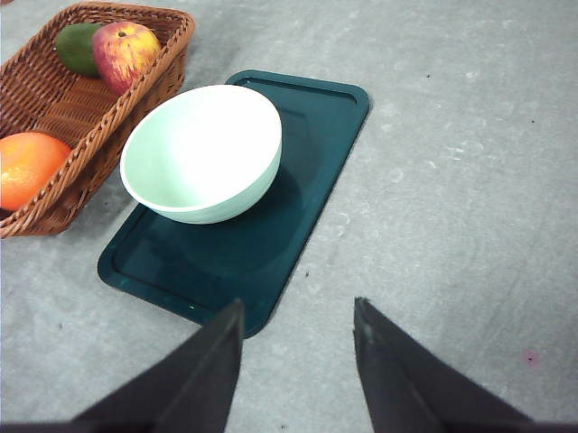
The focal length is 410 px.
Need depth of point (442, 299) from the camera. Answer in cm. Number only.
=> 28.9
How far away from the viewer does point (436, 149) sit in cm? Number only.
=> 35.9
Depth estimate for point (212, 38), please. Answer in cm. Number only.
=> 51.0
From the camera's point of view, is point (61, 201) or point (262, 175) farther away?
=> point (61, 201)
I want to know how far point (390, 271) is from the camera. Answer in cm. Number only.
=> 30.7
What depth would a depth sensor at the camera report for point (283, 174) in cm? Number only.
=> 37.1
